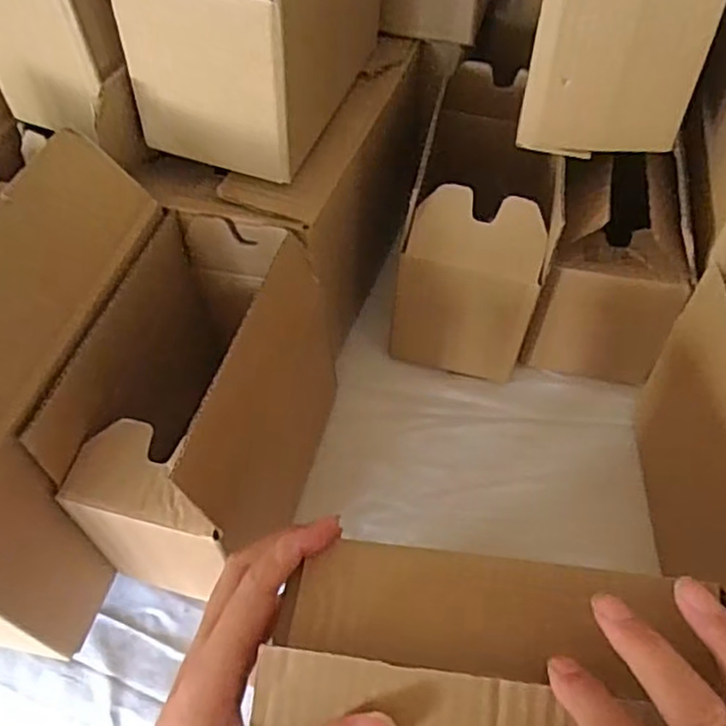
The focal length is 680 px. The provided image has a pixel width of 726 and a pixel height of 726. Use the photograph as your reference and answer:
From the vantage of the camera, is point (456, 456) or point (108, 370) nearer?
point (108, 370)

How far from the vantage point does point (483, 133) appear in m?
0.532

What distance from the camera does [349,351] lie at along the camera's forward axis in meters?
0.546

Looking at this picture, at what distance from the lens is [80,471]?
0.360 m

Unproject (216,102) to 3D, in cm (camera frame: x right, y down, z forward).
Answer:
(-8.4, -14.8, 38.9)

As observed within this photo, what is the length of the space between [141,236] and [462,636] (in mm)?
276

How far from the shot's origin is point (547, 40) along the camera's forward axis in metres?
0.387

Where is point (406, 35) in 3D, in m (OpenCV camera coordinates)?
(0.033, -0.248, 0.515)

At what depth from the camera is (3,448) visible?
313mm

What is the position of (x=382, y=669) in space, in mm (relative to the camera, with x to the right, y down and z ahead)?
(7, 114, 254)

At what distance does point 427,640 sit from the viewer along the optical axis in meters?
0.280

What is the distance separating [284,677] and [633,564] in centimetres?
28.3

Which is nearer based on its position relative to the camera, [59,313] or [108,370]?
[59,313]

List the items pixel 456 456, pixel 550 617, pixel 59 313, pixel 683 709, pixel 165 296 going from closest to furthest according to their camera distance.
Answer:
pixel 683 709 < pixel 550 617 < pixel 59 313 < pixel 165 296 < pixel 456 456

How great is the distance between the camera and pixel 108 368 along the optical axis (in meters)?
0.382

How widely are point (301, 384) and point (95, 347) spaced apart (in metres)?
0.126

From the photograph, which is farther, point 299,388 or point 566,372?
point 566,372

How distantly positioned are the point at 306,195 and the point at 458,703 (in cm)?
29.5

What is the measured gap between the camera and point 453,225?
44.2cm

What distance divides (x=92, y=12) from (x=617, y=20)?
287mm

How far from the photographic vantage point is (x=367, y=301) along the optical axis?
0.574 metres

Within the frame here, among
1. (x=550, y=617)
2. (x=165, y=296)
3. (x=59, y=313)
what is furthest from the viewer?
(x=165, y=296)

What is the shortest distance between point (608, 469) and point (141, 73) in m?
0.398
